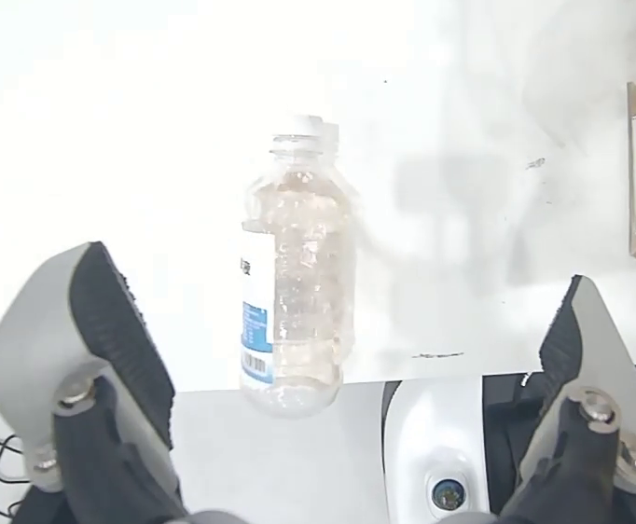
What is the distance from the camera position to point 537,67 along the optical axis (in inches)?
10.53

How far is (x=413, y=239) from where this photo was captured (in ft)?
0.981

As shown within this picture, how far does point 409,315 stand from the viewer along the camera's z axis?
0.310 m

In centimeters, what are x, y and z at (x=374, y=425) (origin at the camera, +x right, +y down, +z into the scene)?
(13.2, 38.0, 103.1)

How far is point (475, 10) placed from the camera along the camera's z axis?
0.265 metres

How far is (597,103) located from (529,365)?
0.592ft

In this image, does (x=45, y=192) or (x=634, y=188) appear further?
(x=45, y=192)

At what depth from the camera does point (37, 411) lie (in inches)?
3.36

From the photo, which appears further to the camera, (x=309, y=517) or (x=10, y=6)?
(x=309, y=517)

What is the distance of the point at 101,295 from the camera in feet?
0.347

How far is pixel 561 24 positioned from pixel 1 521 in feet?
5.363

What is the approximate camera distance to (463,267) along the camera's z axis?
299mm

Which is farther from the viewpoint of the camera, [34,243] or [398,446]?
[398,446]

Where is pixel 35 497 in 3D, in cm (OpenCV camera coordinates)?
(-5.2, 4.3, 8.2)

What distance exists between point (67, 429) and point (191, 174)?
0.254 meters

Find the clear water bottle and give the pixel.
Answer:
(297, 269)

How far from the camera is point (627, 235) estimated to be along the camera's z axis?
28.0 cm

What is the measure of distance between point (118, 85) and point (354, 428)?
918 mm
